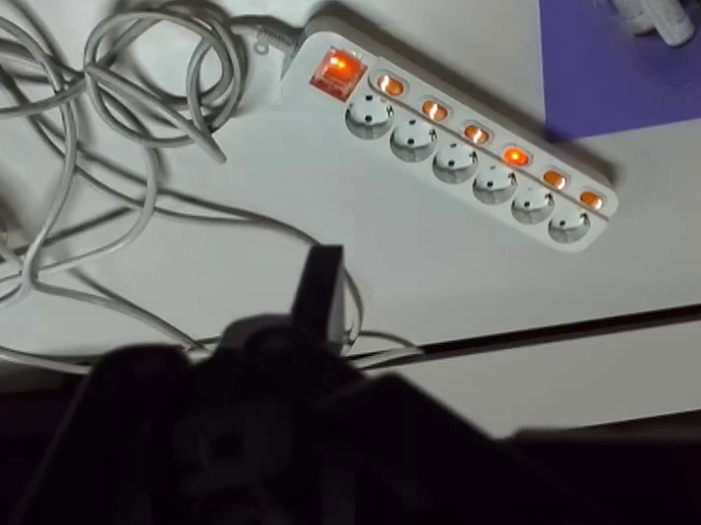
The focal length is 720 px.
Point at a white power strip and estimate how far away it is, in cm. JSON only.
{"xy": [386, 108], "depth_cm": 58.5}
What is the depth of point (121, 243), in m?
0.629
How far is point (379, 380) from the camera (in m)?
0.099
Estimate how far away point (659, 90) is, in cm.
62.5
